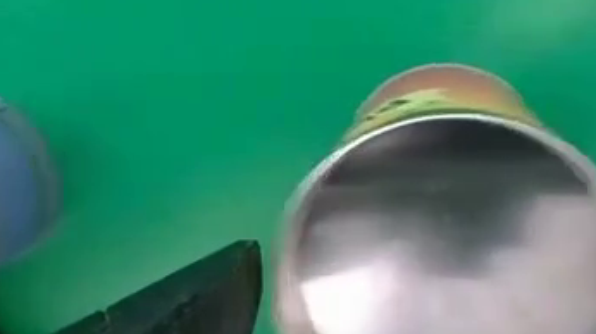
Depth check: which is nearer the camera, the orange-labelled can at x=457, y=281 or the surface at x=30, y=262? That would be the orange-labelled can at x=457, y=281.
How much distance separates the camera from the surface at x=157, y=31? It's roughly 20.3 centimeters from the lens.
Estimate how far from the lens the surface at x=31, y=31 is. Estimated at 21.2 centimeters.
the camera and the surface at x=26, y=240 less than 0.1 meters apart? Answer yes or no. no
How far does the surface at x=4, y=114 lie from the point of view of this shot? About 21.7 centimeters from the camera.
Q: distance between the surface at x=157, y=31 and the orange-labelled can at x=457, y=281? Approximately 14.5 centimeters.
